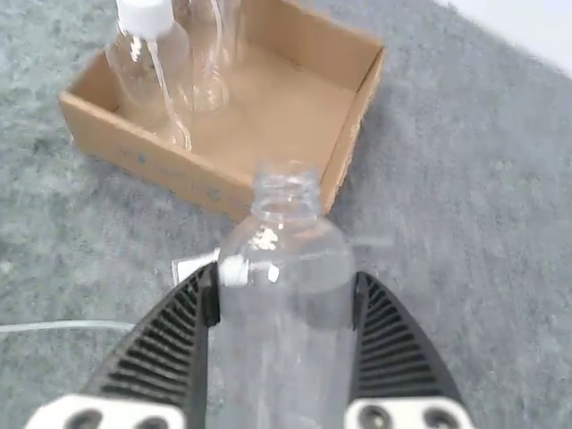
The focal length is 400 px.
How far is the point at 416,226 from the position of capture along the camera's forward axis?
11.69 inches

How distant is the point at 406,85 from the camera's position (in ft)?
1.202

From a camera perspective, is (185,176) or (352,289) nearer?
(352,289)

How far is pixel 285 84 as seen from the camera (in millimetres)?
330

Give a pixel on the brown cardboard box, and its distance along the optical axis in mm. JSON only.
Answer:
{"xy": [134, 155], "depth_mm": 242}

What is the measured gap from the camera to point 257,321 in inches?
5.06

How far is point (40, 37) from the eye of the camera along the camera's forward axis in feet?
0.971

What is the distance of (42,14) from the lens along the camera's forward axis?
12.08 inches

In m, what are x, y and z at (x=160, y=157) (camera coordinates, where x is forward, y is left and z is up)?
(0.232, 0.077, 0.033)

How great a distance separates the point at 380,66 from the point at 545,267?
19.6 centimetres

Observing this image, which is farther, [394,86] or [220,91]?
[394,86]

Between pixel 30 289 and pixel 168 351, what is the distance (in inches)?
6.60

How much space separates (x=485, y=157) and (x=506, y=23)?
0.174 meters

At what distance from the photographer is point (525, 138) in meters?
0.370

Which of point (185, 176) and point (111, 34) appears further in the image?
point (111, 34)

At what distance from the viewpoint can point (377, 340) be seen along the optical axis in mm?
103

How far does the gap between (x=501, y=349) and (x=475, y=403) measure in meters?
0.043

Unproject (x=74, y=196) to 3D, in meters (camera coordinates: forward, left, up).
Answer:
(0.248, 0.134, 0.012)
